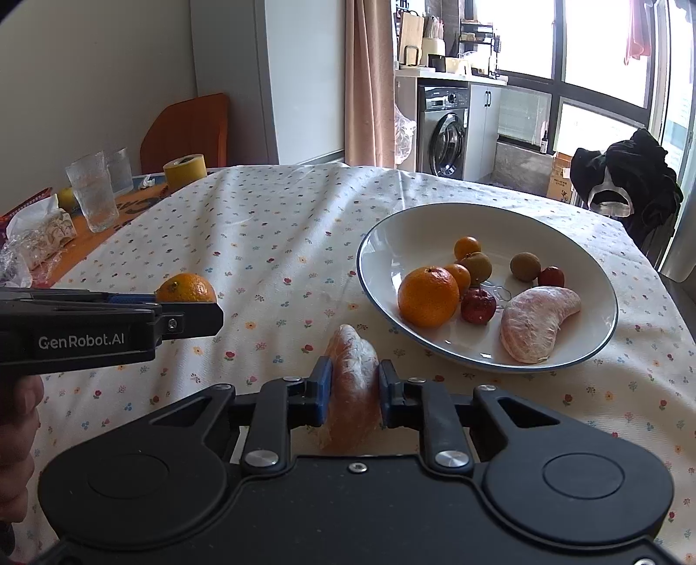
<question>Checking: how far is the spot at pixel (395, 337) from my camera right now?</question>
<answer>22cm</answer>
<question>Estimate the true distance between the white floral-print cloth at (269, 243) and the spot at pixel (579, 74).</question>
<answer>274cm</answer>
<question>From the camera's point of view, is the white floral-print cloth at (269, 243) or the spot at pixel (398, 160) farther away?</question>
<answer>the spot at pixel (398, 160)</answer>
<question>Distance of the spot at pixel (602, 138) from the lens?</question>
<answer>183cm</answer>
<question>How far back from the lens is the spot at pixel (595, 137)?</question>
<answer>187cm</answer>
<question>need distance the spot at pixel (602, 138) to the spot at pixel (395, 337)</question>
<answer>279cm</answer>
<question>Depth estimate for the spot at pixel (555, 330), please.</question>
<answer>19cm</answer>
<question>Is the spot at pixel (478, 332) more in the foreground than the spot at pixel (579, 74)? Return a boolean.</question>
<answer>true</answer>
